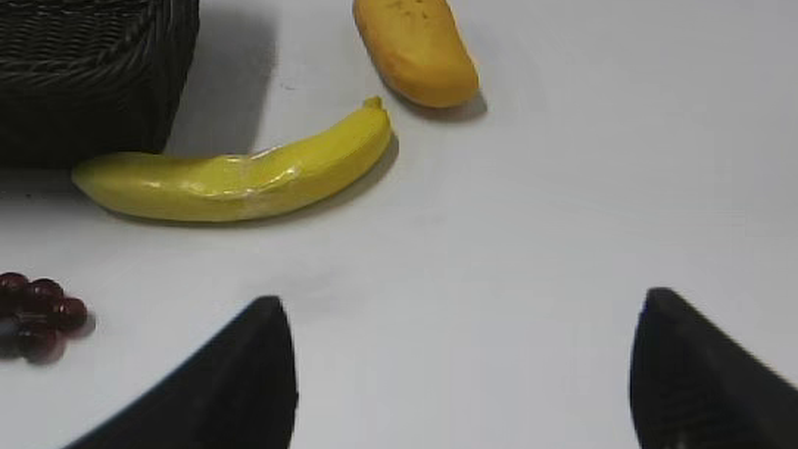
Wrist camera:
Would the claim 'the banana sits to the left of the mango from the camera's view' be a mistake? no
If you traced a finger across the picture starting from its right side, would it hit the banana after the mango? yes
